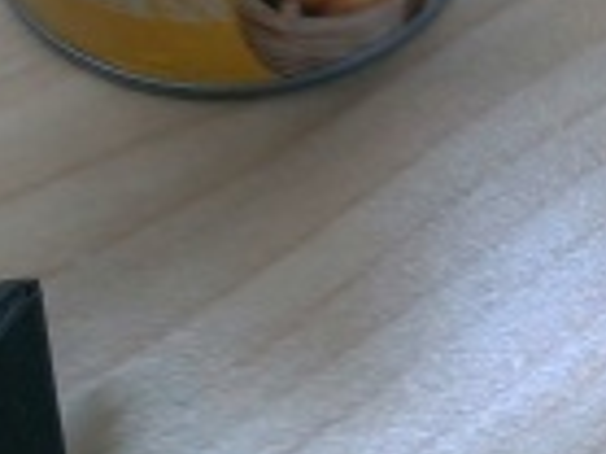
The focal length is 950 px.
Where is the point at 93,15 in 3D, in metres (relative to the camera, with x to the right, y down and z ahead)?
(-0.024, -0.024, 0.119)

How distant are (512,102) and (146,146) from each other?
0.047 m

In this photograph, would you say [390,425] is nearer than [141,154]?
Yes

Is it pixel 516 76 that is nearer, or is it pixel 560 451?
pixel 560 451

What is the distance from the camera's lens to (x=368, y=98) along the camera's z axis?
0.125 m

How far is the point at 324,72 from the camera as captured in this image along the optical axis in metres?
0.125

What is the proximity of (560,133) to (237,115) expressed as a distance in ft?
0.136

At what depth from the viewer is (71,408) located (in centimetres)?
10.8

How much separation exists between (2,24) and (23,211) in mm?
30

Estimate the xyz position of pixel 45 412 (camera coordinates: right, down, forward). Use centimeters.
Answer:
(-2.3, 1.7, 8.9)

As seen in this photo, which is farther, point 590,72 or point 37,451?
point 590,72

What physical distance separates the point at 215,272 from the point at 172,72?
27 millimetres

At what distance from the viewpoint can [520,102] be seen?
12.3cm

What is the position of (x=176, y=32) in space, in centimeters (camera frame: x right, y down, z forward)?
(-1.4, -2.2, 11.7)

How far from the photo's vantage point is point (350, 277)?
113 millimetres

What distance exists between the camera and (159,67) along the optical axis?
123mm

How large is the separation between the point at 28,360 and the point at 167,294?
0.094 ft

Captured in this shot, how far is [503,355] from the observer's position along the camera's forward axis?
4.18 inches

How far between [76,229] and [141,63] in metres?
0.022

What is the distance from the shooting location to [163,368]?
109 mm

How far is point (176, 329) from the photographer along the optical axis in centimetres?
11.1
